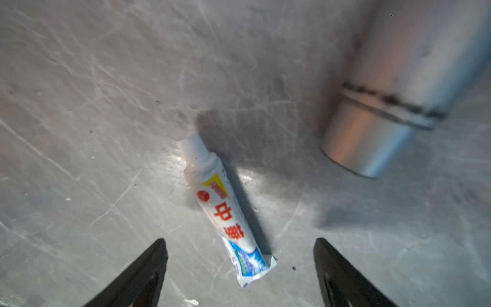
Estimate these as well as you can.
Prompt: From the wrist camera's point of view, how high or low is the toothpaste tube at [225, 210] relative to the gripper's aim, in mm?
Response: 23 up

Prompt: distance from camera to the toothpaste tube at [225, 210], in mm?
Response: 88

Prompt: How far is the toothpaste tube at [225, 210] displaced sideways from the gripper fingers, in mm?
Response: 8 left

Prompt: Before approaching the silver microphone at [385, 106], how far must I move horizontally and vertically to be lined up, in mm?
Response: 44 right; 75 up

